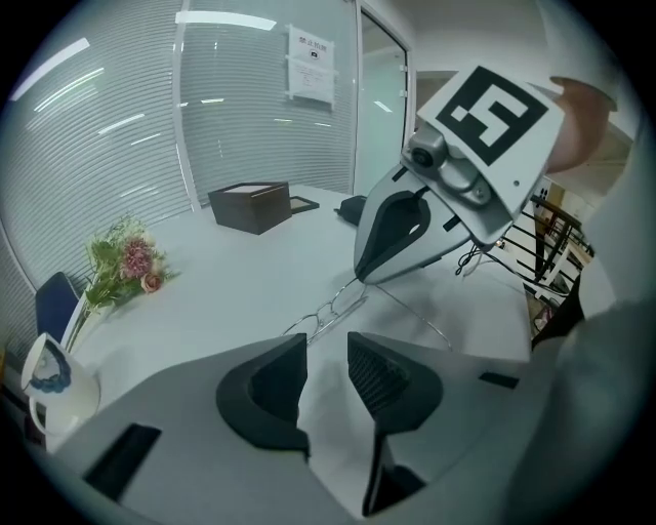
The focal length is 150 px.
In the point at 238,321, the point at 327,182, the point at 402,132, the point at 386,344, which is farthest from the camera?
the point at 402,132

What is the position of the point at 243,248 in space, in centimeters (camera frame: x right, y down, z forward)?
(-17.0, -2.4, 28.9)

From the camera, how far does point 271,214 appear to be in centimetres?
34.9

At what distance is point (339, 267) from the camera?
243mm

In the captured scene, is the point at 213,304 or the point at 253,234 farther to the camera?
the point at 253,234

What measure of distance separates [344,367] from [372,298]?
0.093 meters

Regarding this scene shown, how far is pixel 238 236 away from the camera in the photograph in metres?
0.333

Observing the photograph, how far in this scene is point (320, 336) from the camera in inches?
5.93

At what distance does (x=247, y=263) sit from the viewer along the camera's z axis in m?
0.251

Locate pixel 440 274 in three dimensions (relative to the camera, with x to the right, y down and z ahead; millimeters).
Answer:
(188, 23, 225)

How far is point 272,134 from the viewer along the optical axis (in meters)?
0.632

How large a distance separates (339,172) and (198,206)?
926 mm

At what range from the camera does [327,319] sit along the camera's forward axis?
0.550 feet

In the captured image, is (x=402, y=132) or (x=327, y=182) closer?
(x=327, y=182)

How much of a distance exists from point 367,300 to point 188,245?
0.422m

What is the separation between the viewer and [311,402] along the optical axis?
0.100 metres

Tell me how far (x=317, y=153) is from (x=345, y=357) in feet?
3.455
